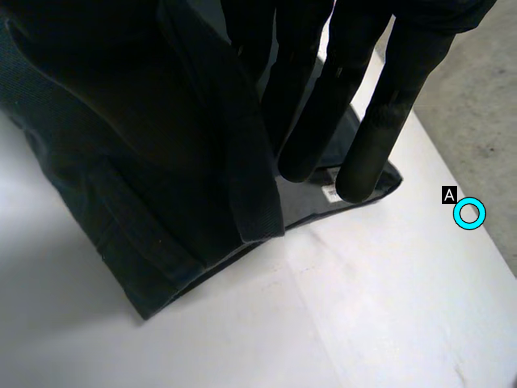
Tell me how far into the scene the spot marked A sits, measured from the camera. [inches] Maybe 23.0 in.
